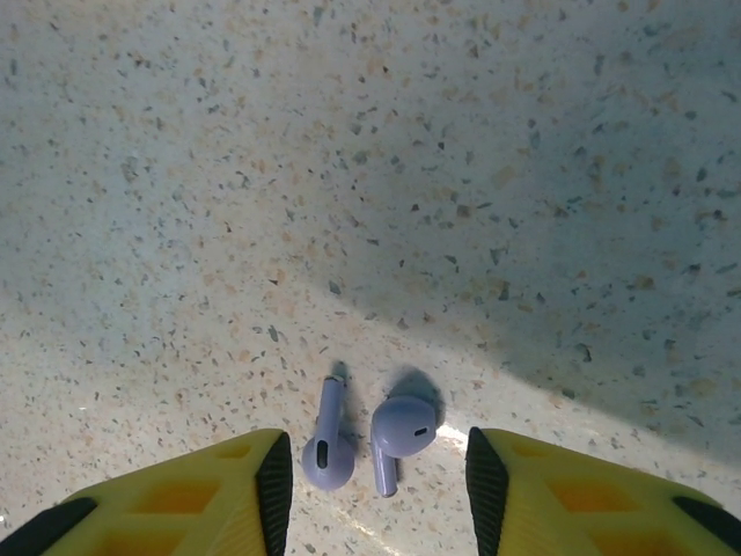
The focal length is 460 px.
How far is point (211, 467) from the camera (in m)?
0.07
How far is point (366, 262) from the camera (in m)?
0.12
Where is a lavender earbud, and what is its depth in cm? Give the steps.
Location: (328, 458)
Edges: (327, 377), (327, 490)
Size in pixels = 490 - 377 = 113 px
Actual size: about 3.2 cm
Depth = focal length * actual size / size in pixels = 460 * 3.2 / 113 = 13.0 cm
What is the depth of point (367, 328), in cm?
12.2
